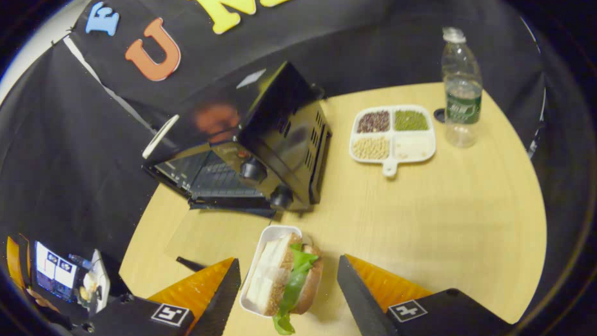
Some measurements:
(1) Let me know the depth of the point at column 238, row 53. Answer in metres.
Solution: 0.562m
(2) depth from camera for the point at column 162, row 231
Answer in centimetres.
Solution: 49.2cm
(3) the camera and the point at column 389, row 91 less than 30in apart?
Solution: yes
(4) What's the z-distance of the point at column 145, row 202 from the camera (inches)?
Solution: 40.6in
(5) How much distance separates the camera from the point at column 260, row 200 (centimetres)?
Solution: 34.3cm
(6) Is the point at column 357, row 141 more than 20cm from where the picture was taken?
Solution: yes
